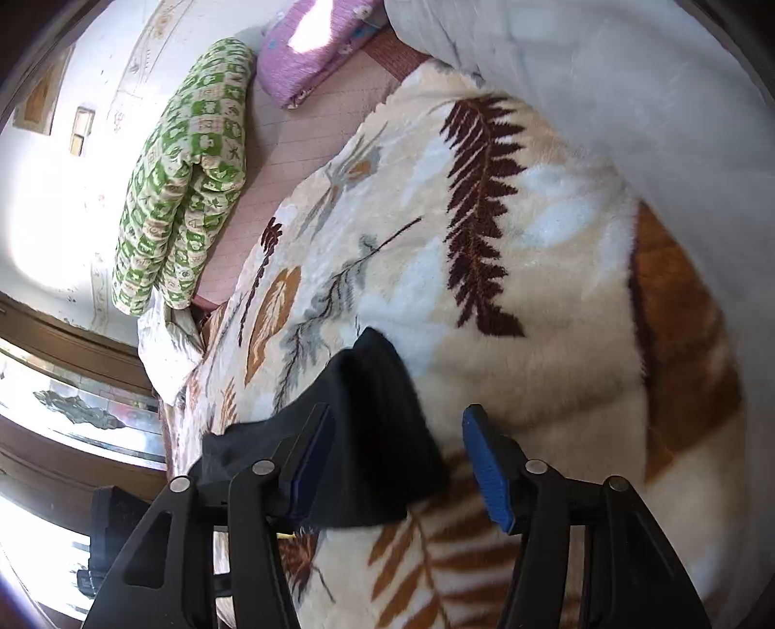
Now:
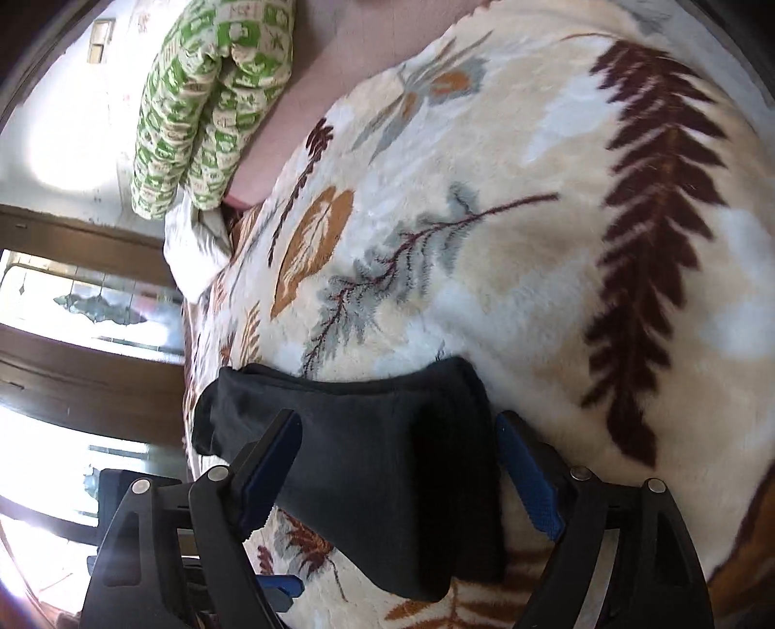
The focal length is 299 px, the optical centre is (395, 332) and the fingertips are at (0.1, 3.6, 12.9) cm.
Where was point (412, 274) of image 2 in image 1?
[342, 300]
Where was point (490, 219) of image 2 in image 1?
[384, 247]
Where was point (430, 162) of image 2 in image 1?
[348, 227]
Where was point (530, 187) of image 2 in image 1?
[405, 219]
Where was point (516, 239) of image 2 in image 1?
[398, 250]
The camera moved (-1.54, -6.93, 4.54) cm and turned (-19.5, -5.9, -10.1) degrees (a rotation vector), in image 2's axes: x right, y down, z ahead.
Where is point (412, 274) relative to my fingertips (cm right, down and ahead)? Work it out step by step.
Match in image 1: (342, 300)
Lens distortion: small
Corrected for the turn = (342, 300) rotated by (19.5, 5.9, 10.1) degrees = (386, 183)
Parallax in y = 183 - 274 = -91 px
Pixels from centre = 183 - 332 = -149 px
Depth = (focal length * move down - pixels from centre * move ahead) / parallax = (299 * (-6.93) - (-149) * 4.54) / (-91) = (-2072.07 - (-676.46)) / (-91) = -1395.61 / (-91) = 15.3 cm
Right of the camera = (x - centre x) * depth / focal length = (412 - 395) * 15.3 / 299 = 0.9 cm
Down from the camera = (y - centre y) * depth / focal length = (274 - 332) * 15.3 / 299 = -3.0 cm
Offset = (right, down, depth) - fingertips = (0.9, -3.0, 15.3) - (0.1, 3.6, 12.9) = (0.8, -6.6, 2.4) cm
Between the fingers? no
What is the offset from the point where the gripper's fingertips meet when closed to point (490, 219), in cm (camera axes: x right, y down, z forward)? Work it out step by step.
Match in image 1: (384, 247)
Lens distortion: small
Corrected for the turn = (384, 247) rotated by (19.5, 5.9, 10.1) degrees = (444, 122)
Parallax in y = 122 - 219 = -97 px
Pixels from centre = 122 - 332 = -210 px
Depth = (focal length * move down - pixels from centre * move ahead) / parallax = (299 * (-6.93) - (-210) * 4.54) / (-97) = (-2072.07 - (-953.4)) / (-97) = -1118.67 / (-97) = 11.5 cm
Right of the camera ~ 4.0 cm
Down from the camera ~ -4.8 cm
Offset = (right, down, depth) - fingertips = (4.0, -4.8, 11.5) - (0.1, 3.6, 12.9) = (3.9, -8.4, -1.4) cm
Between the fingers? no
